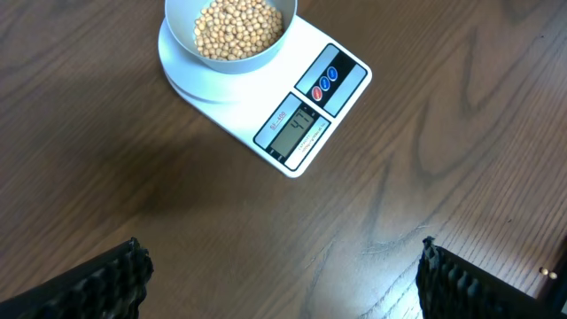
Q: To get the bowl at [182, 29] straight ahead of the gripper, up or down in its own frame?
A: You'd move up.
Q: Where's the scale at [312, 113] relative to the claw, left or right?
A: Confirmed: right.
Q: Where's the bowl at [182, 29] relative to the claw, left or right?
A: Confirmed: left.
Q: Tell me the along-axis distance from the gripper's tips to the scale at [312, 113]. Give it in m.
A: 0.226 m more.
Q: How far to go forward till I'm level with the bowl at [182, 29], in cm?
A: Estimated 22.6 cm.
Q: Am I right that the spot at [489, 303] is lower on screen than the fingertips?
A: Yes.
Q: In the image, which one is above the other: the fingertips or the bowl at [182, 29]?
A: The bowl at [182, 29] appears above the fingertips in the image.
